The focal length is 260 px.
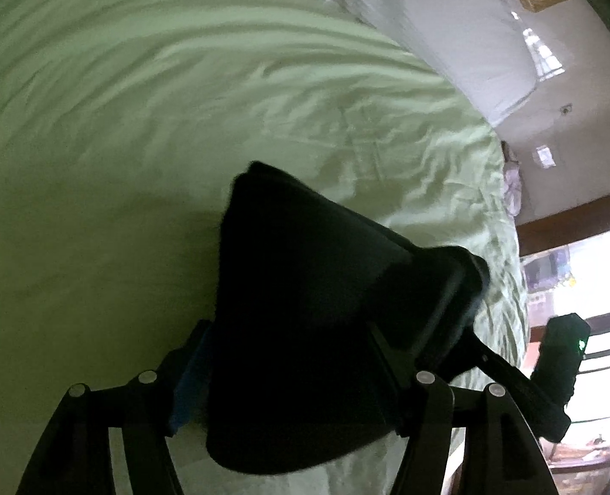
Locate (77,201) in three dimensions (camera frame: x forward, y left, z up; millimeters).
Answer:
(107, 128, 28)

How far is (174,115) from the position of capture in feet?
0.492

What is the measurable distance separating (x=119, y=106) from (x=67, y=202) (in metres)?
0.070

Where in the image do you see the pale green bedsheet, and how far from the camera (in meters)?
(99, 161), 0.116 meters

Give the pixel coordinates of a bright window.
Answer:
(591, 311)

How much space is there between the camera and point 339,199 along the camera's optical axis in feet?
0.714

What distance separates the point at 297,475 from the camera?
5.53 inches

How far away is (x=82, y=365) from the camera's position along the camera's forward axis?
89 millimetres

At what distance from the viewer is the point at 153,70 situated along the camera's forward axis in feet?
0.452

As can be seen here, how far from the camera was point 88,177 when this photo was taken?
0.112m

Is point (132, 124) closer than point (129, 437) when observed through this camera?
No

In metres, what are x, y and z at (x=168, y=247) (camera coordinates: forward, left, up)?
(0.135, 0.076, 0.001)

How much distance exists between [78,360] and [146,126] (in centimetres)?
14.5

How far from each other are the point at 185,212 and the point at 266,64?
15.4 cm

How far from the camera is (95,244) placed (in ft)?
0.363

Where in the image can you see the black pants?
(292, 311)

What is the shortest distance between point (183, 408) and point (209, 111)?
18.7 cm

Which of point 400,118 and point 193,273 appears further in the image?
point 400,118

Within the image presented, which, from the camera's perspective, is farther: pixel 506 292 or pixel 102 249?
pixel 506 292

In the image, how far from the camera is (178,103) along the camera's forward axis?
0.152 m
